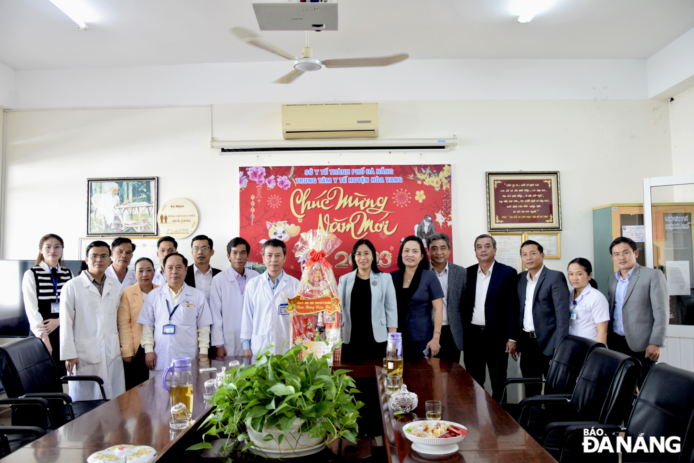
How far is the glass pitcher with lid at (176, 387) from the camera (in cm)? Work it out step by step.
Edges: (185, 357), (188, 417)
Real size ≈ 22.7 cm
Size in pixels = √((188 − 185)² + (417 − 357)²) = 60 px
Focal length ≈ 460 px
Depth = focal length × real size ÷ size in pixels = 460 × 22.7 ÷ 60 = 174.0 cm
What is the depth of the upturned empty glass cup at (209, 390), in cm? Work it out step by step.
Edges: (211, 378), (209, 402)
Real size ≈ 10.9 cm
Size in pixels = √((211 − 209)² + (402 − 378)²) = 24 px
Depth = focal length × real size ÷ size in pixels = 460 × 10.9 ÷ 24 = 208.9 cm
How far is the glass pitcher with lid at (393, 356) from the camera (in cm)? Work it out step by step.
Edges: (394, 332), (394, 375)
Real size ≈ 20.8 cm
Size in pixels = 375 − 332 = 43 px
Depth = focal length × real size ÷ size in pixels = 460 × 20.8 ÷ 43 = 222.5 cm
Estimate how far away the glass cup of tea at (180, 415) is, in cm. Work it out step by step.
Edges: (180, 402), (179, 429)
Real size ≈ 10.1 cm
Size in pixels = √((180 − 179)² + (429 − 402)²) = 27 px
Depth = focal length × real size ÷ size in pixels = 460 × 10.1 ÷ 27 = 172.1 cm
